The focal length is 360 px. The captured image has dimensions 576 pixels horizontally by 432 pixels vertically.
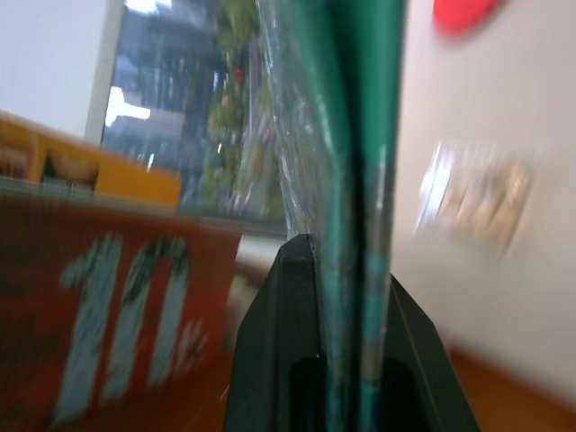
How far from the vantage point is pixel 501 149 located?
368mm

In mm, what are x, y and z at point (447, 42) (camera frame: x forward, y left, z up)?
(475, -217, 241)

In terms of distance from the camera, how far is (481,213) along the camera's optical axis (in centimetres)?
36.2

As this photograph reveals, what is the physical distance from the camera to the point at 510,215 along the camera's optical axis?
33.9 cm

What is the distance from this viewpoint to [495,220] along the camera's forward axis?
34.7 cm

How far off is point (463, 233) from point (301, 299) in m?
0.381

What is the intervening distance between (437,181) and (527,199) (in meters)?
0.119

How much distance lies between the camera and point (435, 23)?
492 mm

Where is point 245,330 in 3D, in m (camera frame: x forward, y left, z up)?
(0.064, 0.008, -0.020)

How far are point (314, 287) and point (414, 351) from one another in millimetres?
21

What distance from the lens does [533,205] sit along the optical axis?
0.326 meters

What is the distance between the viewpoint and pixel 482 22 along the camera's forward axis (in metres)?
0.418

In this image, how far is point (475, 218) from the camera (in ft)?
1.205

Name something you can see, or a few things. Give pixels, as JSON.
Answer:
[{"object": "green plastic bag", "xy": [361, 162]}]
